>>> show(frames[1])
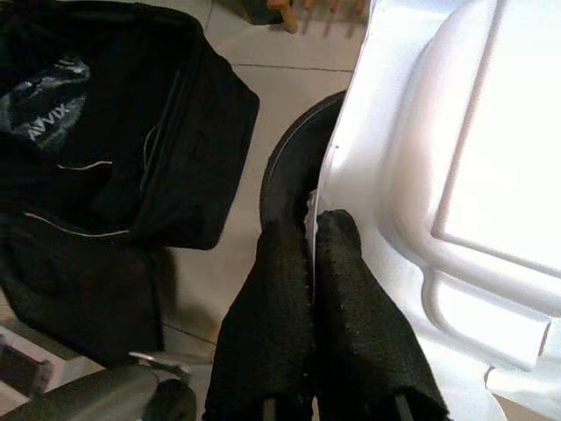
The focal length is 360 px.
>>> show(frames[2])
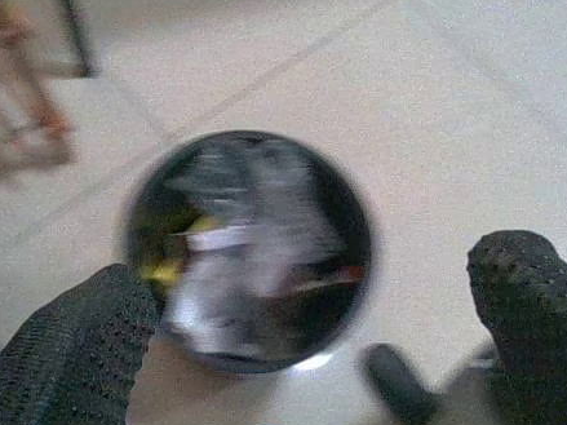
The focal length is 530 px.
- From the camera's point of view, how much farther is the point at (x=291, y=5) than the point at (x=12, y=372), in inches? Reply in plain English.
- Around 32.6 inches, I think.
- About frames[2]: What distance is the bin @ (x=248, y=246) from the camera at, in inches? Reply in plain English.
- Maybe 22.0 inches.
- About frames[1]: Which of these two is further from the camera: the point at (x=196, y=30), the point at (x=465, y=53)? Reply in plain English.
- The point at (x=196, y=30) is the farther one.
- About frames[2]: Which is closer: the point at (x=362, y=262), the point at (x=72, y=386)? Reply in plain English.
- It looks like the point at (x=72, y=386) is nearer.
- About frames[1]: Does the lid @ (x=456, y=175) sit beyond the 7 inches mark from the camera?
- no
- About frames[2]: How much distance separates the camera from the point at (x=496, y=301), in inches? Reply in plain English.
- I'd estimate 3.7 inches.
